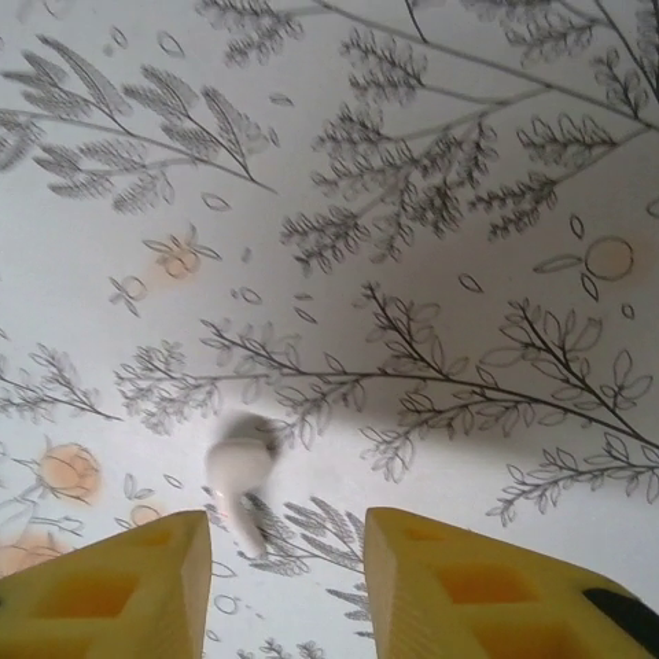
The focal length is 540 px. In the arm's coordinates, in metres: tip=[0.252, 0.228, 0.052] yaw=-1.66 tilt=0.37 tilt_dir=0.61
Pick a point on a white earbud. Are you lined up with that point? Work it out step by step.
White earbud: at (239, 463)
Going straight down, the gripper lands at: (325, 448)
Offset right in the image: about -0.022 m
Offset up in the image: about -0.005 m
Image right, in the arm's axes = (cos(yaw), sin(yaw)) = (cos(-1.66), sin(-1.66)) = (-0.089, -0.996)
Image up, in the arm's axes = (-sin(yaw), cos(yaw)) = (0.996, -0.089)
Move = offset right * image right + offset up * image up = -0.022 * (-0.089, -0.996) + (-0.005) * (0.996, -0.089) = (-0.003, 0.022) m
New position = tip + move = (0.252, 0.228) + (-0.003, 0.022) = (0.249, 0.250) m
Distance to move = sqrt((-0.003)^2 + 0.022^2) = 0.022 m
Lined up (within 0.02 m)? 0.022 >= 0.02, so no
